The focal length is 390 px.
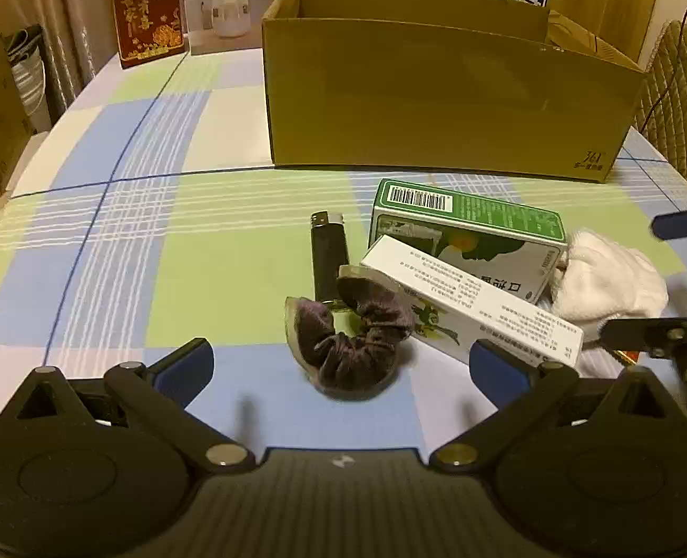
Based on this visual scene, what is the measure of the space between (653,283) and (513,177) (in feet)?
0.581

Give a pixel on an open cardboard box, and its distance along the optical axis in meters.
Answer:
[448,92], 0.270 meters

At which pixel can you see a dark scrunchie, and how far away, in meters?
(355, 343), 0.194 meters

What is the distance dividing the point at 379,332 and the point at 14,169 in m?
1.263

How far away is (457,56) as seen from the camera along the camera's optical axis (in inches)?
9.66

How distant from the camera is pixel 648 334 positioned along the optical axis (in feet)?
0.484

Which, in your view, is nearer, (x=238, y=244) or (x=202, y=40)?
(x=238, y=244)

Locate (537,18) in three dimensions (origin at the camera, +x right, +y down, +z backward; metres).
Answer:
(0.252, -0.329, -0.377)

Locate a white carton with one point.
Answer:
(474, 302)

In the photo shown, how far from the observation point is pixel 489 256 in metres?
0.218

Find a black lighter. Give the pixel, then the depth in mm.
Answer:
(329, 255), 255 mm

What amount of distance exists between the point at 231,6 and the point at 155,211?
0.382m

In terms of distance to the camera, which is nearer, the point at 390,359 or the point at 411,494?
the point at 411,494

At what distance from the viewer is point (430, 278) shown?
203 mm

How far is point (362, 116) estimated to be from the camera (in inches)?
11.38

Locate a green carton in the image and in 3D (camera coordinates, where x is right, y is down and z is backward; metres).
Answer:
[469, 234], at (0.070, -0.024, -0.212)

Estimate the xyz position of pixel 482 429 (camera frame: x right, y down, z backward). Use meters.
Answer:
(0.027, 0.030, -0.070)

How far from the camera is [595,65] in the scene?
23.9cm

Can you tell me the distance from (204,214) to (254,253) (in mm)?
61

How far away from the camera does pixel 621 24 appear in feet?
2.149

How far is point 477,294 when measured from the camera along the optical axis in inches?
7.77

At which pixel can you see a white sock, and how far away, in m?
(611, 281), 0.193 m

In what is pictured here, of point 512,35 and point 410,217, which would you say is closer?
point 410,217
